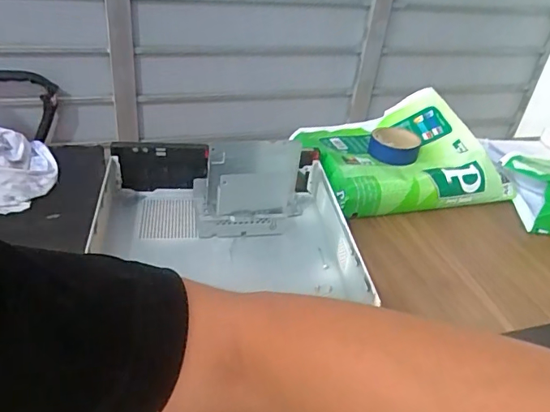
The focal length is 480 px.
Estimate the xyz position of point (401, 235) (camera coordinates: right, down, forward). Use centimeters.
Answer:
(19.5, 4.6, 73.9)

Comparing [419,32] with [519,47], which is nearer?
[419,32]

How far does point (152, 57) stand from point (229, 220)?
721 mm

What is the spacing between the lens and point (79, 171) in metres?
1.29

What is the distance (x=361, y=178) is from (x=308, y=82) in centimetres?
78.6

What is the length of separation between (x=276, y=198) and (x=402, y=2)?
1.14 m

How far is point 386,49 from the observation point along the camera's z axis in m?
1.59

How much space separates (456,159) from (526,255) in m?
0.20

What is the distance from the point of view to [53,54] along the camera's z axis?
1109mm

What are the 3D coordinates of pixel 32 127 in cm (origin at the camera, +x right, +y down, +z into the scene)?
(-59.3, -19.2, 117.7)

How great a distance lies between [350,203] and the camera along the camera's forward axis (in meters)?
0.73

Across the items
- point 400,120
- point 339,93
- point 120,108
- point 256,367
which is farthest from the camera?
point 339,93

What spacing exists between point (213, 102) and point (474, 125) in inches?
42.25

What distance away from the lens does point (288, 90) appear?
1.46m

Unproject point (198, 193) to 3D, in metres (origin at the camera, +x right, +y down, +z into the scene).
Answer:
(-0.118, -0.019, 0.741)

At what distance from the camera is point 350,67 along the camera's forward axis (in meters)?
1.54

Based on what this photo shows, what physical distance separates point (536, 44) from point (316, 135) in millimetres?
1388

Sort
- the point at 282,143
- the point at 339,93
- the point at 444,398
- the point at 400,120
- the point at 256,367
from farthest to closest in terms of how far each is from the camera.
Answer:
1. the point at 339,93
2. the point at 400,120
3. the point at 282,143
4. the point at 256,367
5. the point at 444,398

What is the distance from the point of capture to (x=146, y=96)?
127.6 cm

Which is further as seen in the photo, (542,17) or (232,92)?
(542,17)

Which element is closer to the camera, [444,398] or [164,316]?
[444,398]

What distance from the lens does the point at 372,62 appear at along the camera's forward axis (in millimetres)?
1592

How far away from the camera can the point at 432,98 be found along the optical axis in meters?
0.92
